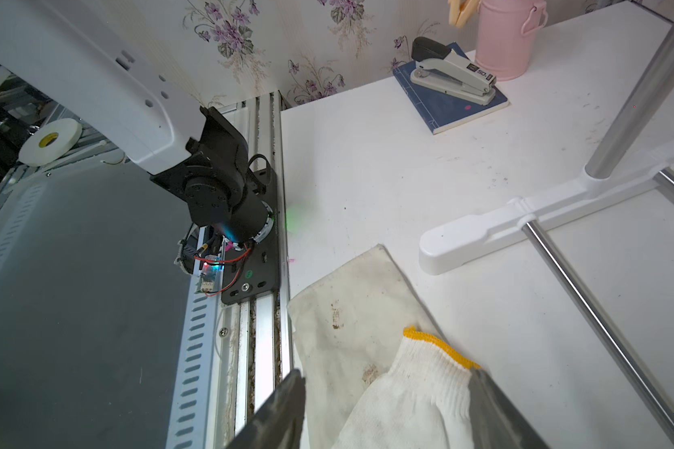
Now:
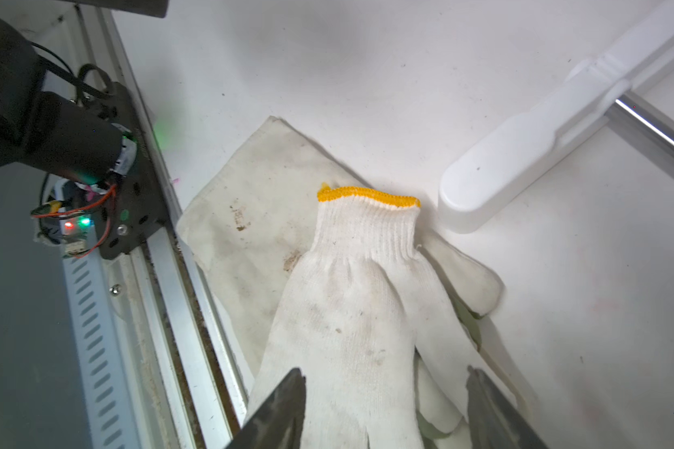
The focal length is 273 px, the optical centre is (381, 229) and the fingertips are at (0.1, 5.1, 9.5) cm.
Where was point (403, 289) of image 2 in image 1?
[455, 443]
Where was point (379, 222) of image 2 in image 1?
[449, 377]
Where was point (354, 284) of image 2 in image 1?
[415, 419]
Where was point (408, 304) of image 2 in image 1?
out of view
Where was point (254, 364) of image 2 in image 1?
out of view
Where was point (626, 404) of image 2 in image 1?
out of view
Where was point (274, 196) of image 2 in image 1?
[366, 311]
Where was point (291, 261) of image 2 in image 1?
[369, 373]
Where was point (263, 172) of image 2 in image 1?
[364, 289]
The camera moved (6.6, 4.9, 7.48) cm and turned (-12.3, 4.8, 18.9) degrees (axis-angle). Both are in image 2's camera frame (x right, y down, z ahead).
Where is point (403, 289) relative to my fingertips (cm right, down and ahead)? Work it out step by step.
Same point in image 1: (455, 443)
Lens distortion: small
With the camera's turn undone = (455, 443) rotated by (12.3, -4.8, -18.9) degrees = (471, 332)
Disparity in x = 471 - 403 = 68 px
Pixels from centre = 471 - 381 = 90 px
Depth = (focal length * move right - pixels from centre * move ahead) / disparity = (273 * 6.6 - 90 * 7.48) / 68 = (1801.8 - 673.2) / 68 = 1128.6 / 68 = 16.6 cm
Right of the camera ~ 1.4 cm
Down from the camera ~ 3.4 cm
From the fingertips = (right, down, depth) - fingertips = (1.4, 3.4, 16.6) - (0.1, 5.1, 9.5) = (1.3, -1.7, 7.1) cm
Would the fingertips close on that exact spot? no
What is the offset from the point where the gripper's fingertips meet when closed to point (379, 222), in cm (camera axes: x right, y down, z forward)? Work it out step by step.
Same point in image 1: (449, 377)
Lens distortion: small
With the camera's turn undone = (449, 377) rotated by (12.3, -4.8, -18.9) degrees = (452, 284)
Disparity in x = 452 - 379 = 73 px
Pixels from centre = 452 - 381 = 71 px
Depth = (focal length * move right - pixels from centre * move ahead) / disparity = (273 * 6.6 - 71 * 7.48) / 73 = (1801.8 - 531.08) / 73 = 1270.72 / 73 = 17.4 cm
Right of the camera = (x - centre x) * depth / focal length = (379 - 381) * 17.4 / 273 = -0.1 cm
Down from the camera = (y - centre y) * depth / focal length = (222 - 229) * 17.4 / 273 = -0.4 cm
From the fingertips = (right, down, depth) - fingertips = (-0.1, -0.4, 17.4) - (0.1, 5.1, 9.5) = (-0.2, -5.5, 7.9) cm
Would the fingertips close on that exact spot? no
